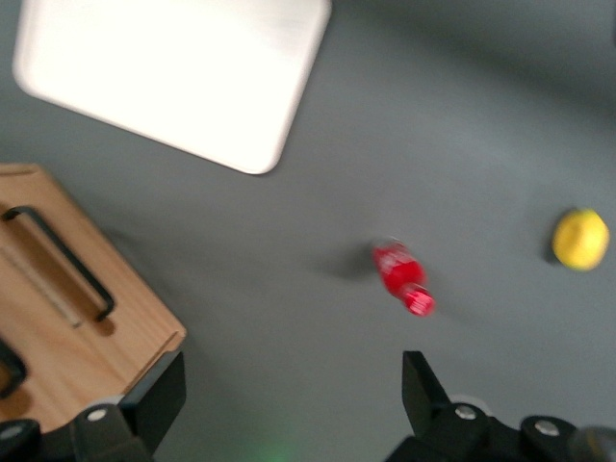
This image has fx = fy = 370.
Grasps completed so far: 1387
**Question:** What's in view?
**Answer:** A small bottle, a yellow fruit, a white panel, a wooden item with black handles, and gripper jaws

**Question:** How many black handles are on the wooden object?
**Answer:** Two black handles are visible on it.

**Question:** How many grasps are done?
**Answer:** 1387 grasps

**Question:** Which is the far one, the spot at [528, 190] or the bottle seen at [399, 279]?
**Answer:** spot at [528, 190]

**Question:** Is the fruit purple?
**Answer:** No, the fruit is yellow.

